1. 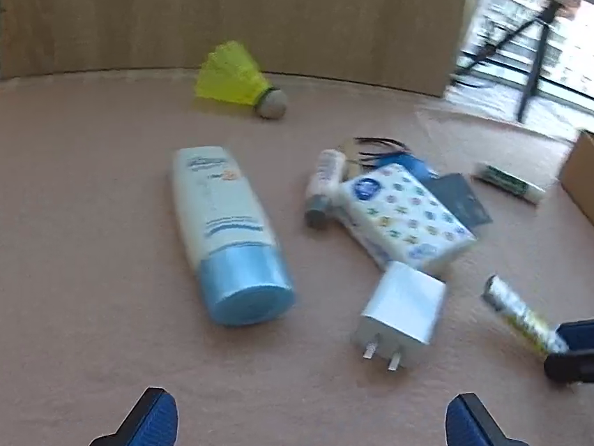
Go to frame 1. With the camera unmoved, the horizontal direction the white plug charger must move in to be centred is left.
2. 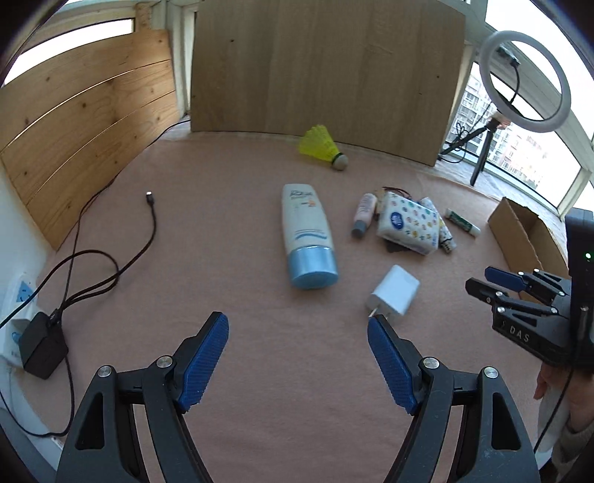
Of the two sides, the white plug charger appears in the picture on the right.
